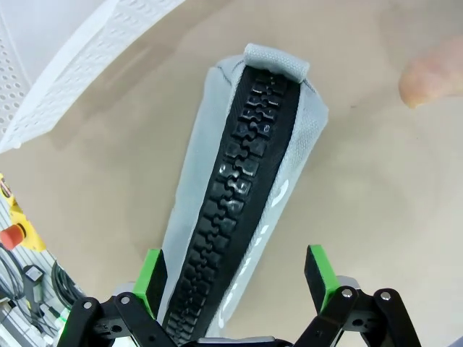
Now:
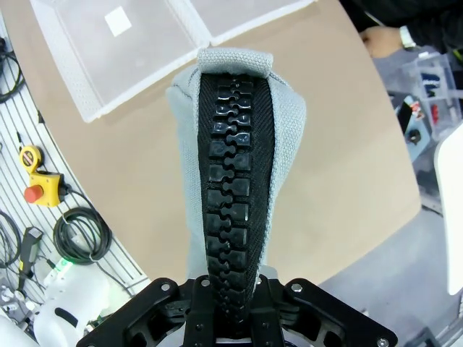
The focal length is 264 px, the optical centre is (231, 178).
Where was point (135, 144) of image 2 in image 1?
[102, 185]
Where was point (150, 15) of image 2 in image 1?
out of view
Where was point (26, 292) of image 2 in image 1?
[42, 327]
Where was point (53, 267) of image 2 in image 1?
[57, 316]
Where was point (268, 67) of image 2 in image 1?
moved
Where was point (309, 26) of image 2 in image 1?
out of view
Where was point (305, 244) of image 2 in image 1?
hidden
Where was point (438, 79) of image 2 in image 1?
out of view
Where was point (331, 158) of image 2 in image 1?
out of view
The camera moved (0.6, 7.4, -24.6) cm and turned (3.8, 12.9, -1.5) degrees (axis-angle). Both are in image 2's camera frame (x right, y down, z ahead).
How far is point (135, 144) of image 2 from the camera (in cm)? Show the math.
Match in image 1: (102, 185)
Lens distortion: too large to triangulate
Depth by eye ~ 42.7 cm
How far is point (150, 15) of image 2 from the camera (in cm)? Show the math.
Match in image 1: out of view, so can't triangulate
Depth by eye ~ 37.6 cm
